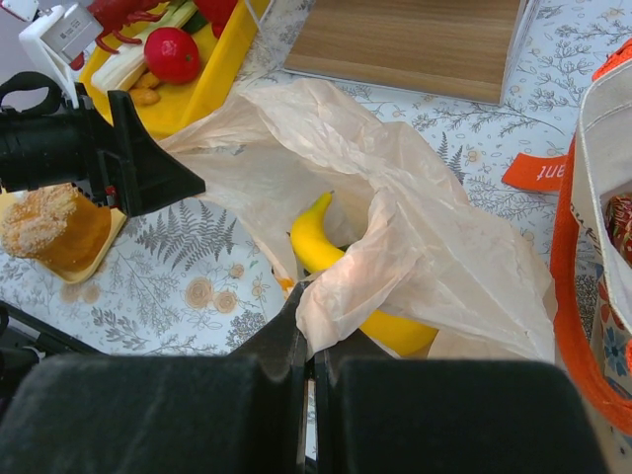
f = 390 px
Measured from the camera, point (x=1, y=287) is 594 millimeters away.
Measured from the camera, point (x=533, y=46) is 447 millimeters away.
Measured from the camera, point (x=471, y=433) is 31 millimeters away.
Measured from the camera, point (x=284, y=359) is 78 millimeters away.
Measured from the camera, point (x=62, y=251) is 507 millimeters away.
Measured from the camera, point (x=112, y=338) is 502 millimeters away.
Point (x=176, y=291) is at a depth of 493 millimeters.
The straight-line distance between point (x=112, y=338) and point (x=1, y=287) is 246 millimeters.
